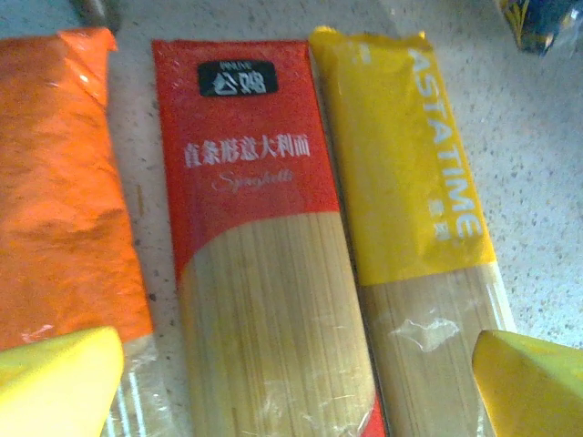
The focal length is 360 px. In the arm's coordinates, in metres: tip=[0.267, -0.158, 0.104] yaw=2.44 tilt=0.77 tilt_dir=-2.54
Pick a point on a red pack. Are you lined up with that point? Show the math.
Red pack: at (260, 273)
Where the gripper would land if it went straight down: (259, 334)
Offset right in the image ≈ -0.001 m
Offset up in the image ≈ 0.026 m
Image right, in the arm's axes = (cos(yaw), sin(yaw)) = (cos(2.44), sin(2.44)) = (-0.764, 0.645)
Image up, in the arm's axes = (-sin(yaw), cos(yaw)) = (-0.645, -0.764)
Move = offset right × image right + offset up × image up = -0.001 × (-0.764, 0.645) + 0.026 × (-0.645, -0.764) = (-0.016, -0.021) m
Goal = tip + move = (0.267, -0.158) + (-0.016, -0.021) = (0.251, -0.179) m
Distance to move = √((-0.016)² + (-0.021)²) = 0.026 m
Lined up (within 0.02 m)? 0.026 ≥ 0.02, so no
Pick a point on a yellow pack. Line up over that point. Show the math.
Yellow pack: at (410, 209)
Where the gripper would land if it went straight down: (259, 334)
Offset right in the image ≈ 0.075 m
Offset up in the image ≈ 0.061 m
Image right, in the arm's axes = (cos(yaw), sin(yaw)) = (cos(2.44), sin(2.44)) = (-0.764, 0.645)
Image up, in the arm's axes = (-sin(yaw), cos(yaw)) = (-0.645, -0.764)
Move = offset right × image right + offset up × image up = 0.075 × (-0.764, 0.645) + 0.061 × (-0.645, -0.764) = (-0.097, 0.002) m
Goal = tip + move = (0.267, -0.158) + (-0.097, 0.002) = (0.170, -0.156) m
Distance to move = √((-0.097)² + 0.002²) = 0.097 m
Lined up to begin with (within 0.02 m)? 0.097 ≥ 0.02, so no
